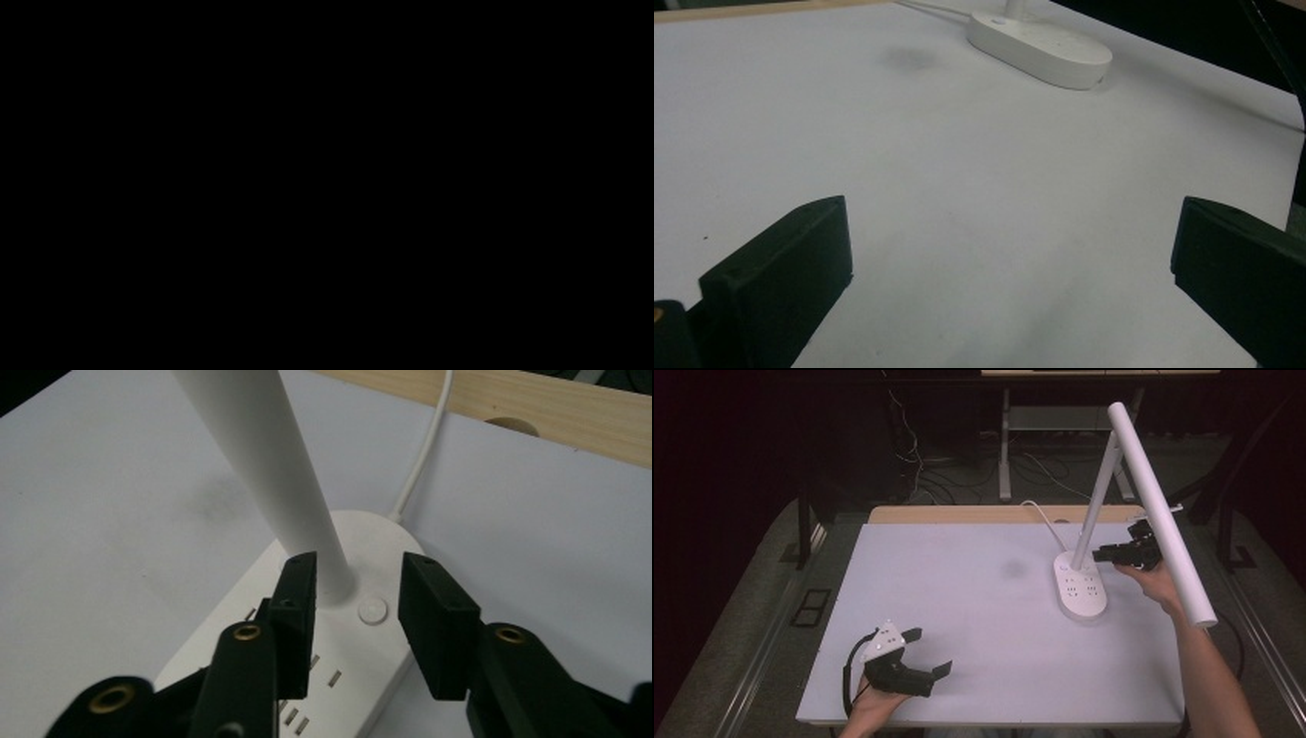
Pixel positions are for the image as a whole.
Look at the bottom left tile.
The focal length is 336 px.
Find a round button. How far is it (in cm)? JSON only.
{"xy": [372, 608], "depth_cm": 15.7}
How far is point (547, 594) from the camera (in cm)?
17.1
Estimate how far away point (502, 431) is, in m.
0.23
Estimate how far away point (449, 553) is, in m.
0.20
